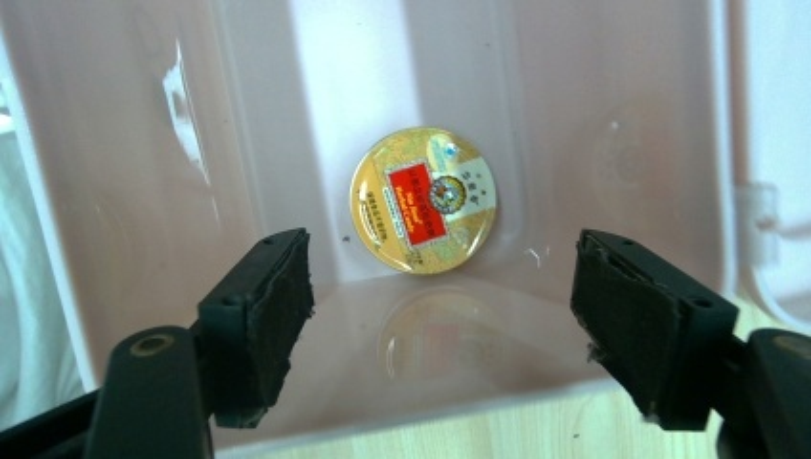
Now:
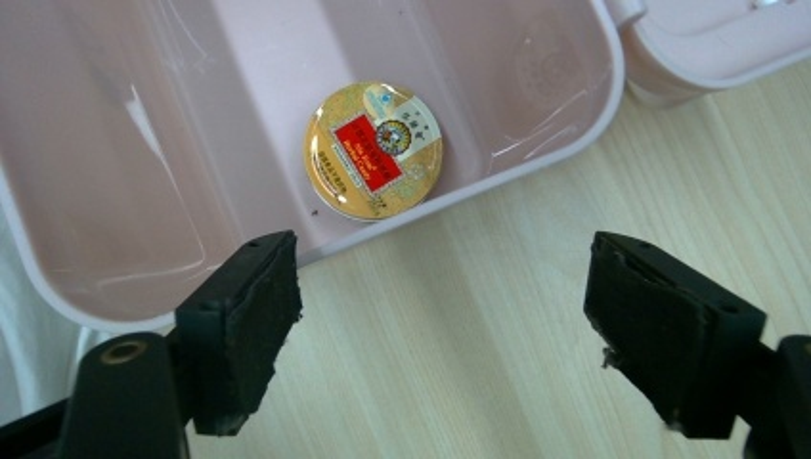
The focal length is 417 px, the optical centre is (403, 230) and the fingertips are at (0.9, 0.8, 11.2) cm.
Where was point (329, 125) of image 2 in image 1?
[385, 166]
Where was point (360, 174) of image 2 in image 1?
[404, 225]
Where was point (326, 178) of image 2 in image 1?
[369, 221]
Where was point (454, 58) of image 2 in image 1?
[530, 116]
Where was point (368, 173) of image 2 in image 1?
[412, 225]
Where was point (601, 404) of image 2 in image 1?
out of view
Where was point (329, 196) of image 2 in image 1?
[369, 238]
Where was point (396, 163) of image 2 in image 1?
[444, 222]
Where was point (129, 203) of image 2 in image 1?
[154, 188]
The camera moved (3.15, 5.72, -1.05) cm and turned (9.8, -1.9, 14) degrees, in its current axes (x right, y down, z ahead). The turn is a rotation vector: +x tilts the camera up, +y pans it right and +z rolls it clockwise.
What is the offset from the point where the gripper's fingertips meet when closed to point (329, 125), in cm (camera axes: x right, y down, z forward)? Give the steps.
Match in image 1: (385, 166)
Lens distortion: small
With the camera's turn undone = (385, 166) rotated by (-9.8, 1.9, -14) degrees = (393, 242)
Disparity in y = 242 - 125 = 117 px
Pixels from centre = 242 - 230 = 12 px
Depth = (focal length * move down - pixels from centre * move ahead) / disparity = (417 * 5.72 - 12 * (-1.05)) / 117 = (2385.24 - (-12.6)) / 117 = 2397.84 / 117 = 20.5 cm
Right of the camera = (x - centre x) * depth / focal length = (329 - 403) * 20.5 / 417 = -3.6 cm
Down from the camera = (y - centre y) * depth / focal length = (125 - 230) * 20.5 / 417 = -5.2 cm
Offset = (right, down, depth) - fingertips = (-3.6, -5.2, 20.5) - (0.9, 0.8, 11.2) = (-4.5, -6.0, 9.3) cm
Between the fingers? no
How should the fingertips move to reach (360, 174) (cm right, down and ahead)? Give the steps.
Match in image 1: (404, 225)
Lens distortion: small
With the camera's turn undone = (404, 225) rotated by (-9.8, 1.9, -14) degrees = (425, 294)
Disparity in y = 294 - 174 = 120 px
Pixels from centre = 294 - 230 = 64 px
Depth = (focal length * move down - pixels from centre * move ahead) / disparity = (417 * 5.72 - 64 * (-1.05)) / 120 = (2385.24 - (-67.2)) / 120 = 2452.44 / 120 = 20.4 cm
Right of the camera = (x - centre x) * depth / focal length = (360 - 403) * 20.4 / 417 = -2.1 cm
Down from the camera = (y - centre y) * depth / focal length = (174 - 230) * 20.4 / 417 = -2.7 cm
Offset = (right, down, depth) - fingertips = (-2.1, -2.7, 20.4) - (0.9, 0.8, 11.2) = (-3.0, -3.5, 9.2) cm
Between the fingers? no
